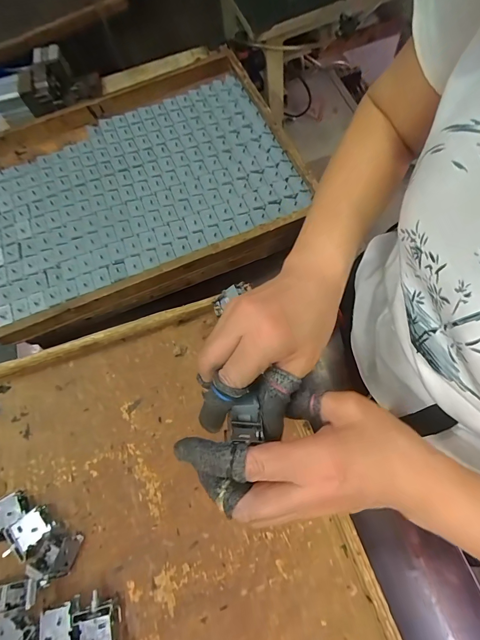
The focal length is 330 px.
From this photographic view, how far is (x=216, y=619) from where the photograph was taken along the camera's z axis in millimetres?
337

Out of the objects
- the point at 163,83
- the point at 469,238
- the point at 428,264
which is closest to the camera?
the point at 469,238

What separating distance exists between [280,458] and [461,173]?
0.657ft

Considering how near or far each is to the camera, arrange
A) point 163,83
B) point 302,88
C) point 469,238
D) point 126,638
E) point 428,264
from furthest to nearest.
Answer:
point 302,88, point 163,83, point 126,638, point 428,264, point 469,238

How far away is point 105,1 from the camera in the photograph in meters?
0.68

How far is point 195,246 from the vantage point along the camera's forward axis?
454 millimetres

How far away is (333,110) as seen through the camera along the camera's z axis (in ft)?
3.73

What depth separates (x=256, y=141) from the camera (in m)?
0.52

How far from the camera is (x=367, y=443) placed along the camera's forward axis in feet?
0.68

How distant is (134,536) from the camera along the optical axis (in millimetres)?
365

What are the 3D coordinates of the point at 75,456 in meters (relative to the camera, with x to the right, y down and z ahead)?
(-0.199, 0.166, 0.396)

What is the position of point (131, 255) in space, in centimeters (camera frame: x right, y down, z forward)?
(-15.1, -9.0, 45.5)

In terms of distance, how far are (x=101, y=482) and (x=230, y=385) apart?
271 mm

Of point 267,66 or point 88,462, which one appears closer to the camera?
point 88,462

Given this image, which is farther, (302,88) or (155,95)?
(302,88)

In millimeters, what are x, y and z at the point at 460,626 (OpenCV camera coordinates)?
(225, 313, 334)

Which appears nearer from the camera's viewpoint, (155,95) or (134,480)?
(134,480)

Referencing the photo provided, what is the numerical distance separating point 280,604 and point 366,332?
309 mm

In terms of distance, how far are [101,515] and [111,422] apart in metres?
0.10

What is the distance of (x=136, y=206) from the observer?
48.4 cm

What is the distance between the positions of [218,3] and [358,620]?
1.34 meters

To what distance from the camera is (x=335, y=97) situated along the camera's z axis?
114.9 cm

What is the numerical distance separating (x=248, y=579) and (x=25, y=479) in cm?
28.0
